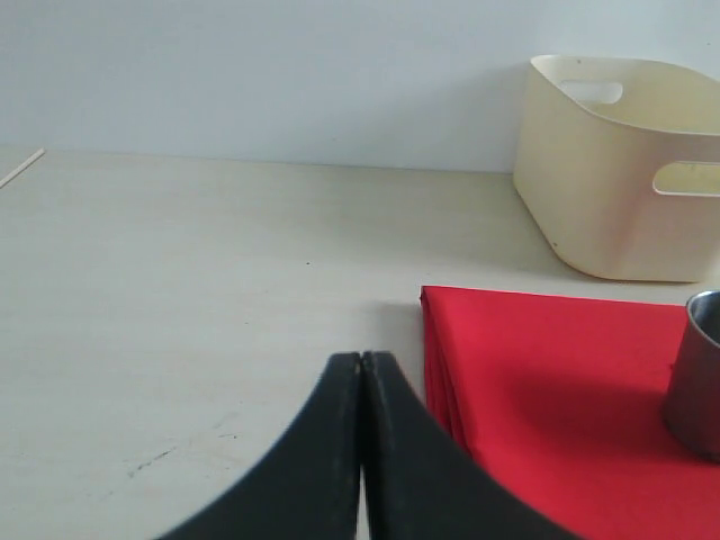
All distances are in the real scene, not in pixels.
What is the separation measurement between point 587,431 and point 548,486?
50 mm

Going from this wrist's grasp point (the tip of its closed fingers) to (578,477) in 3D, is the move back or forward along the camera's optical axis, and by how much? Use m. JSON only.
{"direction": "forward", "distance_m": 0.173}

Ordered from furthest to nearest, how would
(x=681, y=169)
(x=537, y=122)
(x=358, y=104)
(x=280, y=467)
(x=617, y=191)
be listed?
1. (x=358, y=104)
2. (x=537, y=122)
3. (x=681, y=169)
4. (x=617, y=191)
5. (x=280, y=467)

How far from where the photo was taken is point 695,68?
2.037ft

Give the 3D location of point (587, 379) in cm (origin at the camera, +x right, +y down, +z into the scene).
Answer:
(14.6, 8.6, 35.5)

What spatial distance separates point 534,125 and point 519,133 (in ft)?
0.22

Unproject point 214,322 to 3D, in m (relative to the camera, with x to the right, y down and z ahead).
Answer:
(-0.109, 0.059, 0.420)

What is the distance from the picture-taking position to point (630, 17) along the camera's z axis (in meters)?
0.59

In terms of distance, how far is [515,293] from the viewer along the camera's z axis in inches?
17.12

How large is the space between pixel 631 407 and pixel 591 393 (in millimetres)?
23

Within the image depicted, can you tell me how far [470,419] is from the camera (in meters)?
0.32

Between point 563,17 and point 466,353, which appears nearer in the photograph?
point 466,353

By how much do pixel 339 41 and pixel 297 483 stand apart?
23.13 inches

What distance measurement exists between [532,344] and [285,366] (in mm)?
171

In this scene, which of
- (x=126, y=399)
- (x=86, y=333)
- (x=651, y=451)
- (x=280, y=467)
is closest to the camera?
(x=280, y=467)

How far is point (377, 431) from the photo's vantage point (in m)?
0.09

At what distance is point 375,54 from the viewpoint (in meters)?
0.61

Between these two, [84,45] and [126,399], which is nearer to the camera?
[126,399]

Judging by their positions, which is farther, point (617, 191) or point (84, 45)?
point (84, 45)

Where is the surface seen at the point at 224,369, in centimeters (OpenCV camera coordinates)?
(-9.1, 8.5, 37.9)

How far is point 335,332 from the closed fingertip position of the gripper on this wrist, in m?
0.30

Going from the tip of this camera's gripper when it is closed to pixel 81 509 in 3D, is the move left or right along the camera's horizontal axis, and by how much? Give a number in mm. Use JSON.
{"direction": "left", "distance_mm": 145}

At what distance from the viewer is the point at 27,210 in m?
0.55

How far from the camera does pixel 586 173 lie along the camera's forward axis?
1.549 ft

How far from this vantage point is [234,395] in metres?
0.36

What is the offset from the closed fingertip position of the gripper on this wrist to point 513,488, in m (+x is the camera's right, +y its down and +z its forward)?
(0.077, 0.091, 0.162)

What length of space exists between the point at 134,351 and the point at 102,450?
83 millimetres
